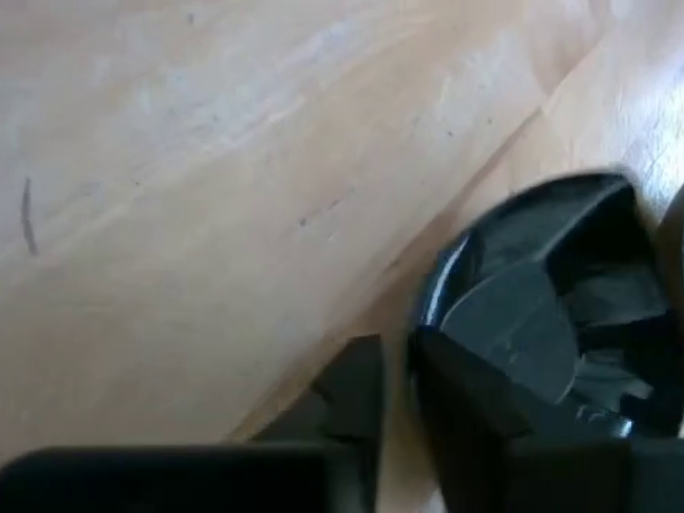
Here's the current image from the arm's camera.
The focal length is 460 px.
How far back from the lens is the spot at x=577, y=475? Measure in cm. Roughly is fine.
around 4 centimeters
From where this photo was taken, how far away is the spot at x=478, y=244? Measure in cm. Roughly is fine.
around 13 centimeters
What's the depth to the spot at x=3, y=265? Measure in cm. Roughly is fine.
around 8 centimeters
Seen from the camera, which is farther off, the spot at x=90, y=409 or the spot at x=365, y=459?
the spot at x=90, y=409
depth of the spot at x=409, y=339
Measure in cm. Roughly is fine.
around 12 centimeters
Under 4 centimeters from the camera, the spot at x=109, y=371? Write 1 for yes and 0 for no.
0
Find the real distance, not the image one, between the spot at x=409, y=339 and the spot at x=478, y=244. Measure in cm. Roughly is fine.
around 3 centimeters
